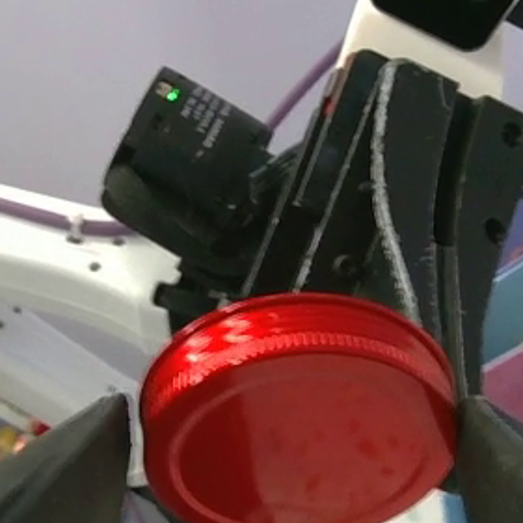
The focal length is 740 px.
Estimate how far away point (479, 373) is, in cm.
16.6
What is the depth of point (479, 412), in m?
0.130
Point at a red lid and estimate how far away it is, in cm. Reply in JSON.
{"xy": [302, 414], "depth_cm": 12.7}
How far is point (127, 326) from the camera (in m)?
0.373
